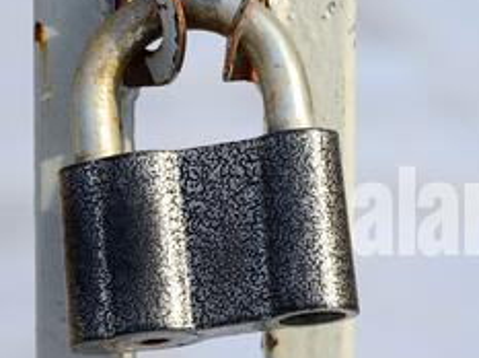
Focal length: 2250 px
Next, the distance between the padlock seen at (200, 202) and the padlock shackle seen at (200, 17). -> 55 mm
Distance between point (169, 276) and point (186, 317) please -> 11 mm
Could you estimate how far the padlock seen at (200, 202) is from the camera? -> 586 mm
Quick one: depth of the padlock shackle? -> 609 mm
From where this photo was taken, how far away is point (186, 317)? -> 581 mm
distance from point (44, 124) to point (126, 163)? -> 58 mm
how far away is point (44, 124) from the camera in this shot -> 630 mm
camera to point (126, 163) distance pls -> 581 mm
